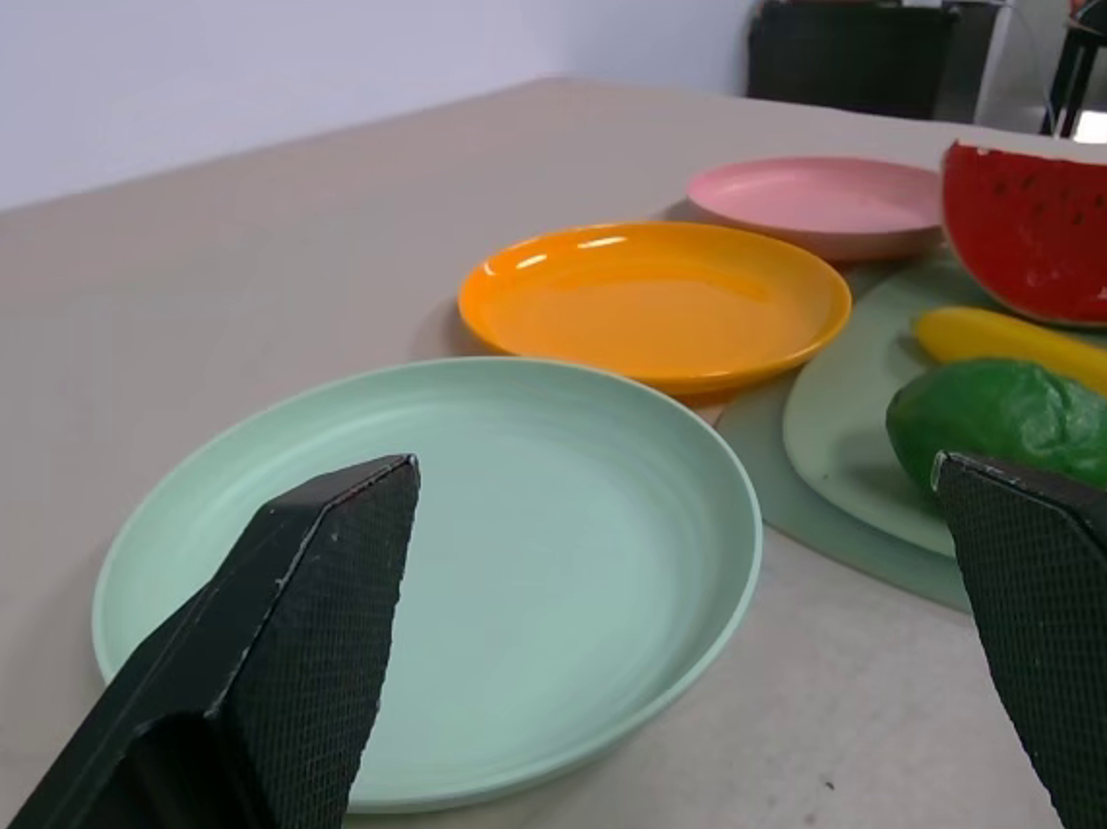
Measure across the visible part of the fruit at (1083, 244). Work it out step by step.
Physical size ≈ 7.4 cm
Opposite edges: (1076, 322), (1091, 166)
Apparent size = sqrt((1091 - 1076)^2 + (322 - 166)^2) = 157 px
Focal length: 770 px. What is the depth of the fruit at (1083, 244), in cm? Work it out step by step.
Depth = focal length * physical size / apparent size = 770 * 7.4 / 157 = 36.3 cm
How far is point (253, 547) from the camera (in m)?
0.070
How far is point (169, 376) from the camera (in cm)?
33.3
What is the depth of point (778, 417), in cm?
29.9
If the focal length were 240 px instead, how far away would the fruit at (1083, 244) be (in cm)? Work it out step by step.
Depth = focal length * physical size / apparent size = 240 * 7.4 / 157 = 11.3 cm
